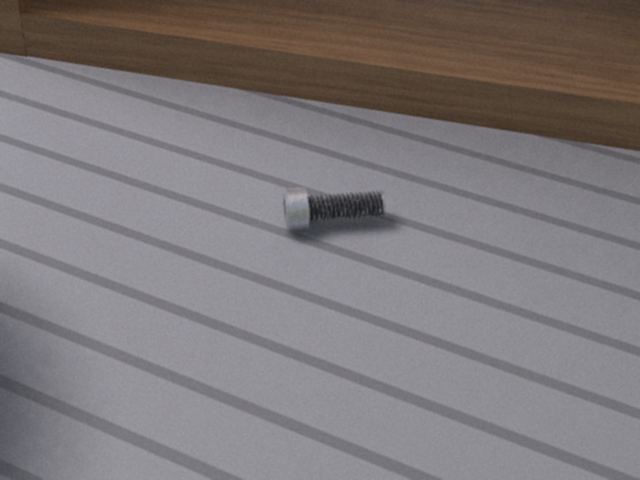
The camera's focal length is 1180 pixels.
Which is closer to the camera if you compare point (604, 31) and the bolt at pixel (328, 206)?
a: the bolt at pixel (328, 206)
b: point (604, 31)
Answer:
a: the bolt at pixel (328, 206)
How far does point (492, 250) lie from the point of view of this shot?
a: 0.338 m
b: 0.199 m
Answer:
a: 0.338 m
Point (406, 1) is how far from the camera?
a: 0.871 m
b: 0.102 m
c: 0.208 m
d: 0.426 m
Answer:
d: 0.426 m
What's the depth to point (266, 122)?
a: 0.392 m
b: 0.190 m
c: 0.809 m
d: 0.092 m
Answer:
a: 0.392 m
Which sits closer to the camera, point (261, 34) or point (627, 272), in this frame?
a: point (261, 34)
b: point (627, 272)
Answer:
b: point (627, 272)
